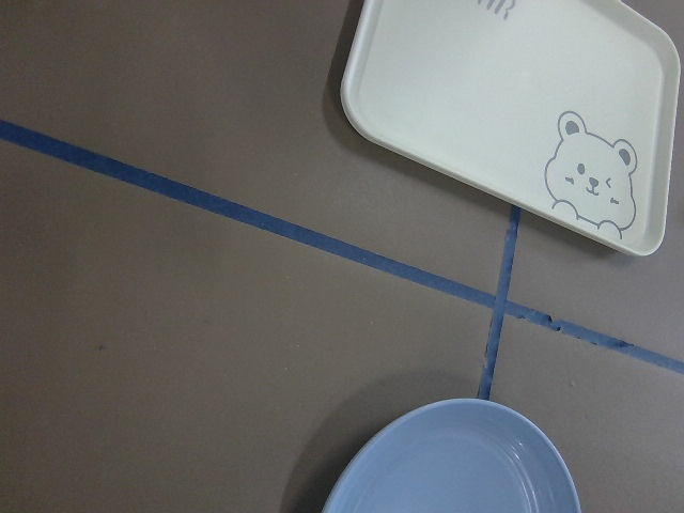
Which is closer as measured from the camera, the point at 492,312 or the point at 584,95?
the point at 492,312

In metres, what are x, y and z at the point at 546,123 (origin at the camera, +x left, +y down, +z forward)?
(-0.165, -0.110, 0.401)

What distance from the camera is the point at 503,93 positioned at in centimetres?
38.7

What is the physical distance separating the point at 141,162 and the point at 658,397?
442 millimetres

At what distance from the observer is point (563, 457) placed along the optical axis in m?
0.37

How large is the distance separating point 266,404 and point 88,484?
9.9 cm

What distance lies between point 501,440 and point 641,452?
0.15 m

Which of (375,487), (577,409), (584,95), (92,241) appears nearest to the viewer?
(92,241)

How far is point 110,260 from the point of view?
0.884 feet

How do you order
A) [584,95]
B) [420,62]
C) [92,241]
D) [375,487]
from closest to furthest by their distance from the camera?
[92,241] → [375,487] → [420,62] → [584,95]

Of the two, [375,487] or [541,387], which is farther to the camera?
[541,387]

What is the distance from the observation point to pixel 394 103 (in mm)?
347

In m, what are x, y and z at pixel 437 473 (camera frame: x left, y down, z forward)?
(-0.063, 0.141, 0.327)

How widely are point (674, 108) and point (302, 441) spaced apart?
443 millimetres

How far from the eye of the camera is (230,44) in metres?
0.31

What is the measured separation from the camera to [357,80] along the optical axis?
1.107ft

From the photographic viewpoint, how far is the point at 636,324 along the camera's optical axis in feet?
1.37

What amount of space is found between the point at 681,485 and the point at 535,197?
0.919ft

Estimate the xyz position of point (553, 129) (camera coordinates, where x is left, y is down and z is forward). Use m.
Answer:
(-0.171, -0.105, 0.403)

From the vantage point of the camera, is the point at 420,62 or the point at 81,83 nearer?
the point at 81,83

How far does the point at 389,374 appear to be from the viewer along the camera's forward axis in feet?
1.07

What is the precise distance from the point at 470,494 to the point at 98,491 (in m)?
0.23

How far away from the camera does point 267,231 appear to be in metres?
0.30
